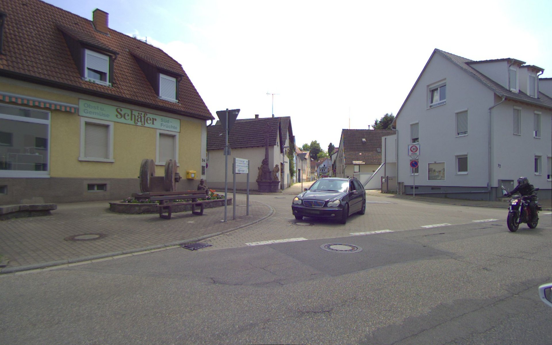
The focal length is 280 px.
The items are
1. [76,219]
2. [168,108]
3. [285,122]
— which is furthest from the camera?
[285,122]

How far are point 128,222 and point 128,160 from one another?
7.51m

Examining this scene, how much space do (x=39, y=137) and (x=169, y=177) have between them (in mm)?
8572

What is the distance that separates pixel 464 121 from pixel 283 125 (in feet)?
90.6

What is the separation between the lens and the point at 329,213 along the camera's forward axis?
28.0ft

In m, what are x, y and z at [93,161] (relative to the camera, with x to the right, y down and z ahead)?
(-8.30, -0.58, 12.72)

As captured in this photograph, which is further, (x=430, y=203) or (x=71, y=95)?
(x=430, y=203)

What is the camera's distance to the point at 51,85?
11540mm

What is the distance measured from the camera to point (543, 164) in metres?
21.2

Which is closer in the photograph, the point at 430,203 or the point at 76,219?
the point at 76,219

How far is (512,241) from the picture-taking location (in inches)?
257

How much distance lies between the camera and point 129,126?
550 inches

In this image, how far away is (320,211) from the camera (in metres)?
8.54

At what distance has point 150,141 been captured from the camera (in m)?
14.8

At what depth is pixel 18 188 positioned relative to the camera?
420 inches

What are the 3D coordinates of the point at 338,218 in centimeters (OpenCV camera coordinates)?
(185, 128, 872)

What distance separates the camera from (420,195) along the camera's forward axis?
21566 mm

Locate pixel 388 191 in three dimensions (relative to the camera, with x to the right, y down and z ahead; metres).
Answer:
(10.42, 1.51, 26.73)

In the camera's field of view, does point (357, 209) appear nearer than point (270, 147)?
Yes

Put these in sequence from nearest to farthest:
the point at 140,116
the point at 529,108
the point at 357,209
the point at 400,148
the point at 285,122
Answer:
1. the point at 357,209
2. the point at 140,116
3. the point at 529,108
4. the point at 400,148
5. the point at 285,122

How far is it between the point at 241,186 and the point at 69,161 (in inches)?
623

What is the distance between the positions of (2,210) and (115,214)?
261cm

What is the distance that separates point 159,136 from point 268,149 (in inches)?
449
